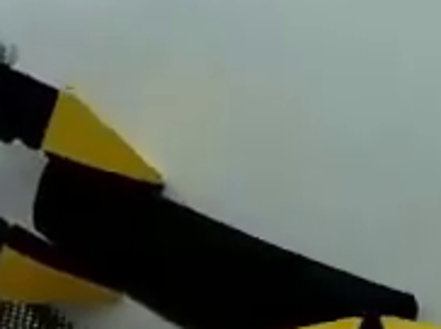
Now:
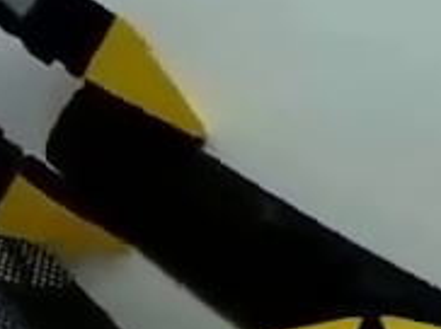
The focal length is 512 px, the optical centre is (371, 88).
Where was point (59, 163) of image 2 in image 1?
[44, 229]
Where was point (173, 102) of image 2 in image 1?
[127, 157]
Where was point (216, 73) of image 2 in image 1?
[175, 119]
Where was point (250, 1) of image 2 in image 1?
[196, 44]
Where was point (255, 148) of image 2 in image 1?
[220, 185]
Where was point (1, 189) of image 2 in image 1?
out of view
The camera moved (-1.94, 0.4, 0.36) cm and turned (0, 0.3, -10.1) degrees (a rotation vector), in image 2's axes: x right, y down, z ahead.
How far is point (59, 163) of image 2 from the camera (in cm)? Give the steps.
In image 1: (44, 229)
Lens distortion: too large to triangulate
Estimated depth ≈ 16.2 cm
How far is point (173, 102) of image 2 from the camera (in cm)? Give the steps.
In image 1: (127, 157)
Lens distortion: too large to triangulate
Estimated depth ≈ 15.2 cm
